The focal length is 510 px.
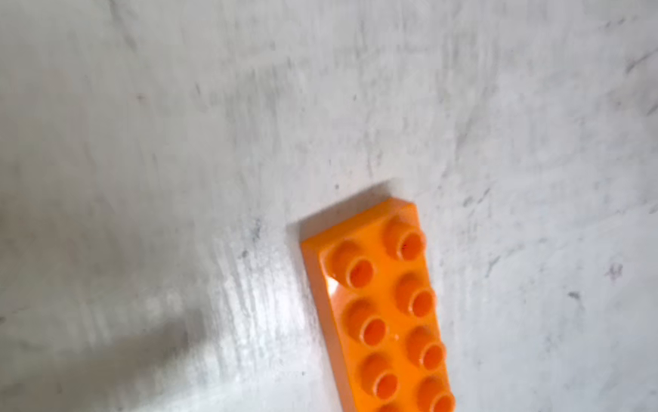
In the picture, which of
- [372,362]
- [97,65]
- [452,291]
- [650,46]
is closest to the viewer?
[97,65]

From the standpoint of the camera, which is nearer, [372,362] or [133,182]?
[133,182]

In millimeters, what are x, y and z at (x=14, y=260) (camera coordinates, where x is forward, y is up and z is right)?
(96, -11, -66)

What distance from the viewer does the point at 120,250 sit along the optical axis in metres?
0.11

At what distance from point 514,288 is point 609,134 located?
6.0 cm

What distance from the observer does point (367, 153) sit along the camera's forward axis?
141 mm

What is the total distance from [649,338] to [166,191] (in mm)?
207

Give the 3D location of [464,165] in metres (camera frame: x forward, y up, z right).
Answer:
(0.160, 0.011, 0.038)

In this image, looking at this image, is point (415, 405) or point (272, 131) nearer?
point (272, 131)

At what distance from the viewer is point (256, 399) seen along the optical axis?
0.13 m

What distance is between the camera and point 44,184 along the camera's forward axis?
0.10 metres

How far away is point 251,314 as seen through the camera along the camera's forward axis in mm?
129

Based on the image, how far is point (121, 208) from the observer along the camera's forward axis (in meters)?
0.11

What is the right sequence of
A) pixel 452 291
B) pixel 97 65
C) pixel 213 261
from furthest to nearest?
pixel 452 291 > pixel 213 261 > pixel 97 65

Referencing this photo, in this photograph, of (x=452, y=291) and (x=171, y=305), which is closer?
(x=171, y=305)

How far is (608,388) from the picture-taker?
0.726 ft

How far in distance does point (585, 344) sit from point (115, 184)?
7.09 inches

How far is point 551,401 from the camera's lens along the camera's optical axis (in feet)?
0.67

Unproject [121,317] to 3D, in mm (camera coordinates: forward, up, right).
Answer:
(110, -24, -48)

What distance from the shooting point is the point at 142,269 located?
11.1 centimetres

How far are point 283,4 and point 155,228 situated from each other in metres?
0.06

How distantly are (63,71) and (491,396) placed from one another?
16.4 centimetres

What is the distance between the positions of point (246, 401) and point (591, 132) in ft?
0.46
